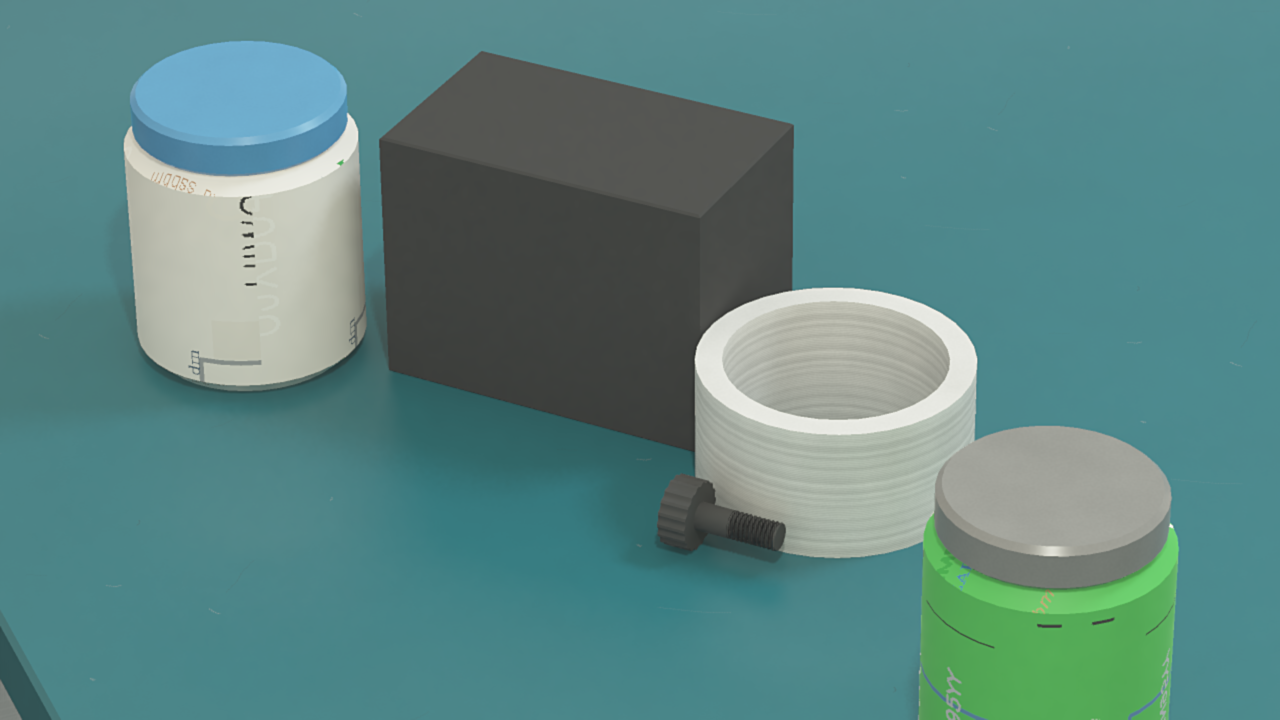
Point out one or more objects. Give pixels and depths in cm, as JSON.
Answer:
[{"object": "bolt", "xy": [703, 517], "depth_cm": 154.5}]

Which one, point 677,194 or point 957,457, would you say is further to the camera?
point 677,194

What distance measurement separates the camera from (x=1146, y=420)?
1.621 metres

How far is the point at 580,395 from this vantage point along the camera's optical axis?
1617 millimetres

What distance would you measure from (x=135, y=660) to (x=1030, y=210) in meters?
0.419

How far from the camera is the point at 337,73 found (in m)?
1.628

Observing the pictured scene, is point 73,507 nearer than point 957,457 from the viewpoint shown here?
No

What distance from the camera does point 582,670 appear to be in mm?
1497

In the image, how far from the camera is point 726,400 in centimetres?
154.4

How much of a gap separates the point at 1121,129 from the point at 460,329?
31.0 centimetres

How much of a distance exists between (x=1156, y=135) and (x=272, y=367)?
374 mm

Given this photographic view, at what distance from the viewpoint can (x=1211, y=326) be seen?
1674 mm

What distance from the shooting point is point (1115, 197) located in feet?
5.756

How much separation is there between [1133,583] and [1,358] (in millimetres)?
478

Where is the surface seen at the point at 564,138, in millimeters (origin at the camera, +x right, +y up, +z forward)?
(-26, 75, 1602)

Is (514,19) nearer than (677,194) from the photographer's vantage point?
No

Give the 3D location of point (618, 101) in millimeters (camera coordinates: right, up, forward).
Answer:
(-7, 89, 1625)

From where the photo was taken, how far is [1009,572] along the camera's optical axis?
135.8 centimetres
